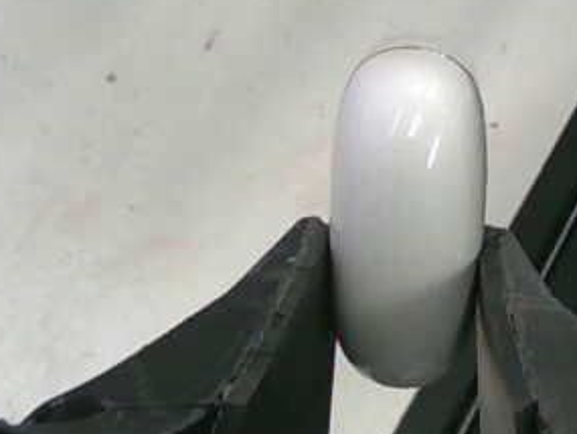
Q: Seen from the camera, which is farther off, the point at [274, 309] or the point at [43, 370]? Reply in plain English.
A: The point at [43, 370] is the more distant one.
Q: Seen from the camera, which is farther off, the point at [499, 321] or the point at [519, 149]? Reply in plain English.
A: The point at [519, 149] is the more distant one.
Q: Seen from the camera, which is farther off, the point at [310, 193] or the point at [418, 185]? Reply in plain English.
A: The point at [310, 193] is the more distant one.
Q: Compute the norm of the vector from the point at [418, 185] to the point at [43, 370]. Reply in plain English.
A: About 0.35 m apart.
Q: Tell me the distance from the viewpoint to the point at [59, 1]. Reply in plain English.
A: Estimated at 0.48 m.
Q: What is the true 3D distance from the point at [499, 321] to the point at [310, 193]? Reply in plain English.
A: Around 0.38 m.
